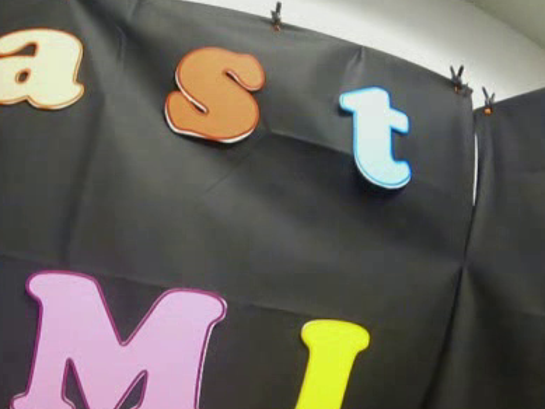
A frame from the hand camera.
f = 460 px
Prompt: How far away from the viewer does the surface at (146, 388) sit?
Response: 71.5 centimetres

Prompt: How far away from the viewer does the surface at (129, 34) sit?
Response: 93.0 centimetres

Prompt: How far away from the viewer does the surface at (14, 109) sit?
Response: 79.0 centimetres

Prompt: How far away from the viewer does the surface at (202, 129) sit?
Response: 91.7 centimetres

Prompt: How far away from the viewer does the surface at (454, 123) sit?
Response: 118.5 centimetres

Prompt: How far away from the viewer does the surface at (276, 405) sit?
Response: 79.6 centimetres

